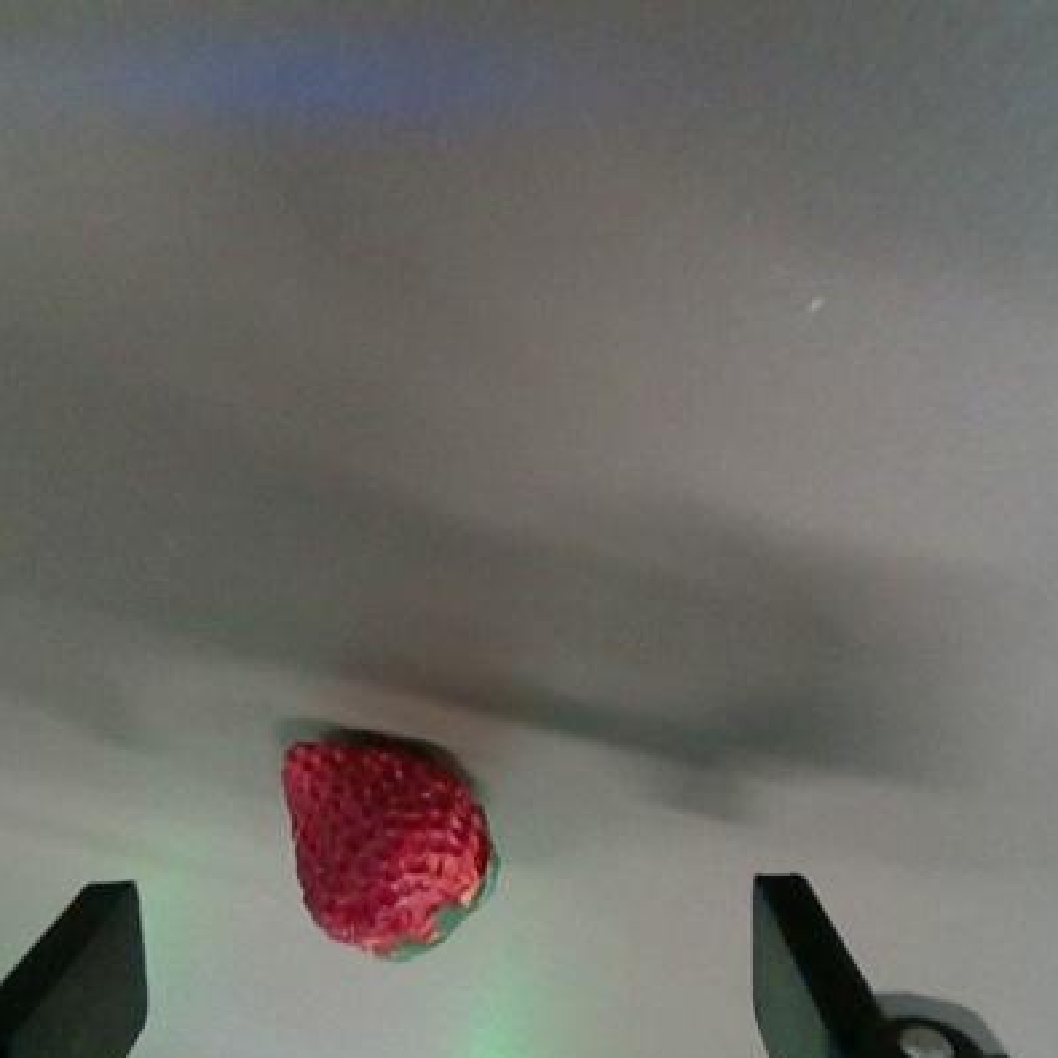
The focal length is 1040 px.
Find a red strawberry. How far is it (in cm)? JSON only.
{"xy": [389, 828], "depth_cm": 16.2}
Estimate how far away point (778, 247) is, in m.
0.105
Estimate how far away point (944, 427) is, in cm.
11.6
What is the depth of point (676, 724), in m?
0.159
